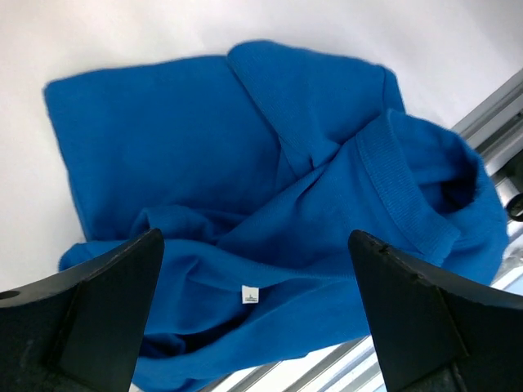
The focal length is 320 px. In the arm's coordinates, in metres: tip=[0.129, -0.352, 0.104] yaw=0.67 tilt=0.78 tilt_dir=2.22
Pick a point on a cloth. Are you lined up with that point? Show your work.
Cloth: pixel (270, 171)
Spot straight below the gripper: (257, 220)
Offset right in the picture ~ 0.009 m
Offset up in the picture ~ 0.032 m
Picture right, in the arm's axes = (cos(yaw), sin(yaw)) = (cos(0.67), sin(0.67)) = (0.784, 0.621)
Picture up, in the arm's axes = (-sin(yaw), cos(yaw)) = (-0.621, 0.784)
Move = offset right * picture right + offset up * picture up = 0.009 * (0.784, 0.621) + 0.032 * (-0.621, 0.784) = (-0.013, 0.031) m
Goal = tip + move = (0.129, -0.352) + (-0.013, 0.031) = (0.116, -0.321) m
Length of the move = sqrt((-0.013)**2 + 0.031**2) = 0.034 m
Lined up (within 0.02 m)? 0.034 >= 0.02, so no
